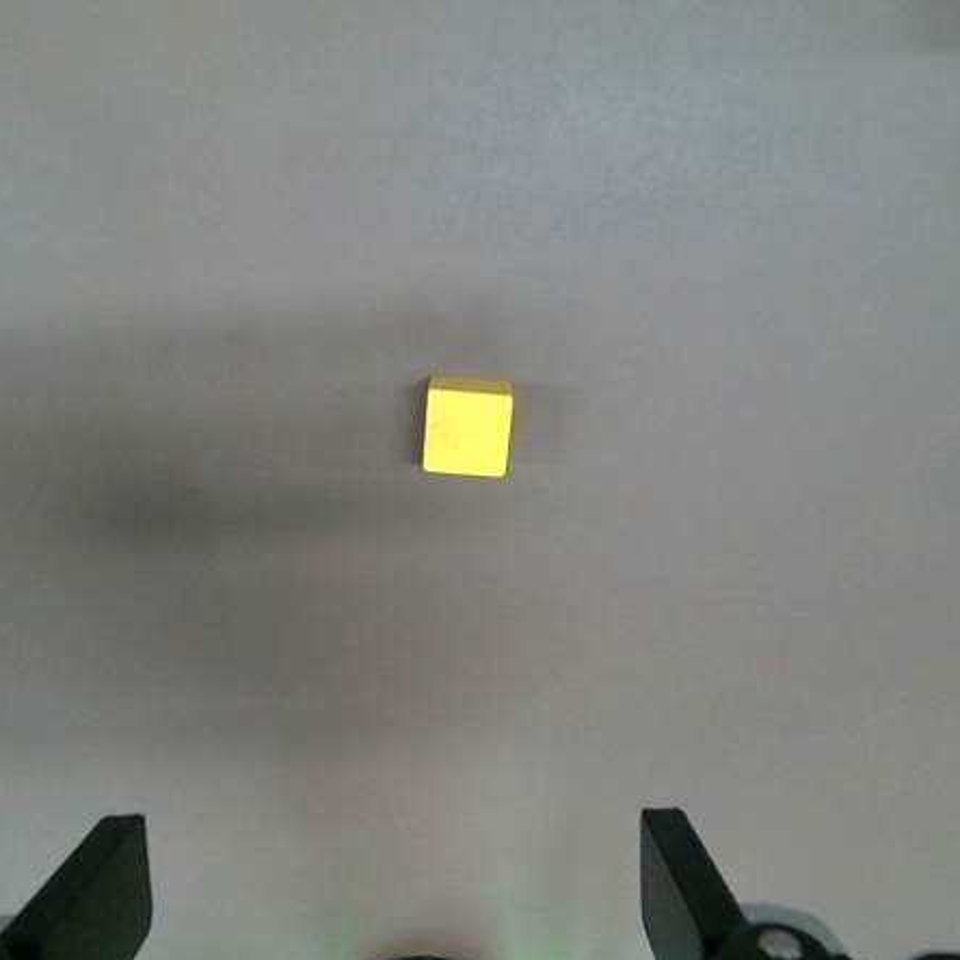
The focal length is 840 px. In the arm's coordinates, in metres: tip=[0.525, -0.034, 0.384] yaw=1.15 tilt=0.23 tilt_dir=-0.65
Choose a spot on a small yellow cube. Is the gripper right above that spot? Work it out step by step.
Small yellow cube: at (468, 409)
Spot straight below the gripper: (456, 430)
Gap right in the image ~ 0.007 m
Gap up in the image ~ 0.012 m
Image right, in the arm's axes = (cos(yaw), sin(yaw)) = (cos(1.15), sin(1.15)) = (0.408, 0.913)
Image up, in the arm's axes = (-sin(yaw), cos(yaw)) = (-0.913, 0.408)
Move = gap right * image right + gap up * image up = 0.007 * (0.408, 0.913) + 0.012 * (-0.913, 0.408) = (-0.008, 0.011) m
Target = tip + move = (0.525, -0.034) + (-0.008, 0.011) = (0.517, -0.023) m
Length of the move = sqrt((-0.008)**2 + 0.011**2) = 0.014 m
Lined up (within 0.02 m)? 0.014 < 0.02, so yes
